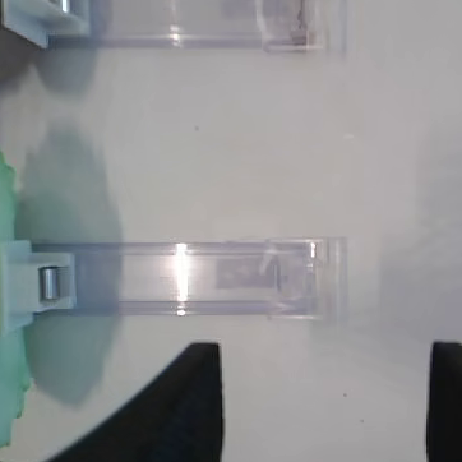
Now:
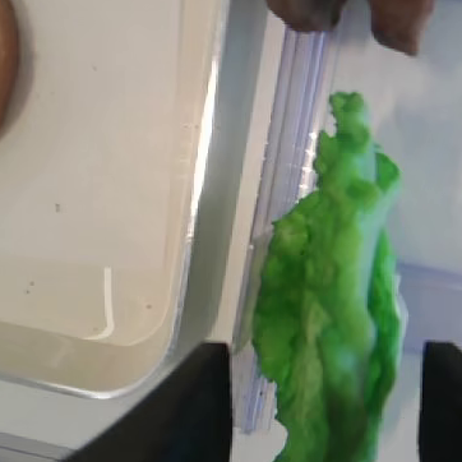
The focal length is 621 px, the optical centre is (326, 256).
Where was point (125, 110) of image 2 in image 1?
out of view
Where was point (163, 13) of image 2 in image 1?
out of view
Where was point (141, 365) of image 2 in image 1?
out of view
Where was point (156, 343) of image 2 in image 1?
out of view
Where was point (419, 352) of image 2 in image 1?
[103, 309]
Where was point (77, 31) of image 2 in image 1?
out of view
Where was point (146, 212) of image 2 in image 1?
out of view
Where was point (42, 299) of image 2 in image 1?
out of view
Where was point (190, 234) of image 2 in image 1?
out of view
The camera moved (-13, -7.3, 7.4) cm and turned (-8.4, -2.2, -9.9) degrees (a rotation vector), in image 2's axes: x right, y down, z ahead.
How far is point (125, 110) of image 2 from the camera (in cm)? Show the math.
Match in image 1: out of view, so can't triangulate
Estimated depth ≈ 22.4 cm
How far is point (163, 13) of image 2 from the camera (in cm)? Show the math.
Match in image 1: out of view, so can't triangulate
Estimated depth ≈ 21.7 cm
